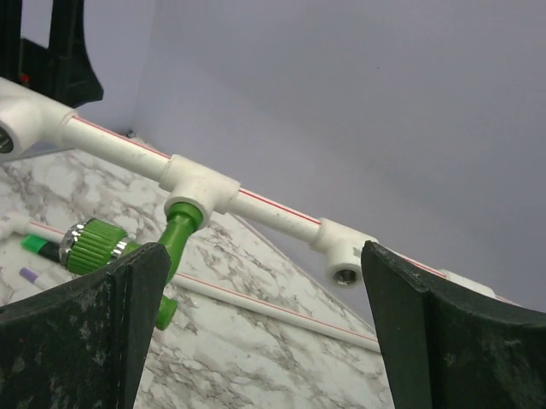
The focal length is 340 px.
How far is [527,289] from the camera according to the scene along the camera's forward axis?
24.82 inches

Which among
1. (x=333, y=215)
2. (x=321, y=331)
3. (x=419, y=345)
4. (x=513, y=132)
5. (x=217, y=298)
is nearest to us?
(x=419, y=345)

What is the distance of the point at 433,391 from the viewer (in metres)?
0.081

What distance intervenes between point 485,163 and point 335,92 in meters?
0.310

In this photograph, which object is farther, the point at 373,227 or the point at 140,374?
the point at 373,227

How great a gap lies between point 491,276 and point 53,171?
3.128ft

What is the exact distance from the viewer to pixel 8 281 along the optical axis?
52.7cm

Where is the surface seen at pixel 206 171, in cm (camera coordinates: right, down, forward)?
(-6.0, -3.1, 29.4)

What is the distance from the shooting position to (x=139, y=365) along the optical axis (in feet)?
0.393

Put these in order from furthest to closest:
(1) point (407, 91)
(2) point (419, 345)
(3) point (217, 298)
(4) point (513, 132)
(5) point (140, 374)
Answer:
(3) point (217, 298)
(1) point (407, 91)
(4) point (513, 132)
(5) point (140, 374)
(2) point (419, 345)

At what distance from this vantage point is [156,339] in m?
0.564

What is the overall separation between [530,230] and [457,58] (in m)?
0.332

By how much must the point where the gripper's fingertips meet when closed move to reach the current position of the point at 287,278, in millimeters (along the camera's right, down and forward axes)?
(33, 155, 670)

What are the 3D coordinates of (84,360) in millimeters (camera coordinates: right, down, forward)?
(-50, 40, 87)

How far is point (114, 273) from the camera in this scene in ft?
0.342

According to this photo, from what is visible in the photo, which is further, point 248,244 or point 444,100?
point 248,244

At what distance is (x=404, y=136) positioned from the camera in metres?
0.645

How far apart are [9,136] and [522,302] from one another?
0.820 meters

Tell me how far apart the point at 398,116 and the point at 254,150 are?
13.68 inches

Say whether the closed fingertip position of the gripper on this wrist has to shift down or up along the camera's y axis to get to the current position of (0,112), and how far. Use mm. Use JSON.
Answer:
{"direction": "up", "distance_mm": 88}

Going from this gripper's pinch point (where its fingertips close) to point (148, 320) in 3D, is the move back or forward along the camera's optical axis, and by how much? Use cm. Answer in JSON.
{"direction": "back", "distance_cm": 2.1}

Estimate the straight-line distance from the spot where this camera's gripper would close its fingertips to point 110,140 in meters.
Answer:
0.199

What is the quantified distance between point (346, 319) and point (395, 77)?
1.795 ft

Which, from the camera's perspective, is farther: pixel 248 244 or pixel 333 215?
pixel 248 244

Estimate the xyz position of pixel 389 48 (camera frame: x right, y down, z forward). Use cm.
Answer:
(20.7, -28.8, 60.4)

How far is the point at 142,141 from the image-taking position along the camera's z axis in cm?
99.3

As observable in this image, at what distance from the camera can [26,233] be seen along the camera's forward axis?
0.590 m
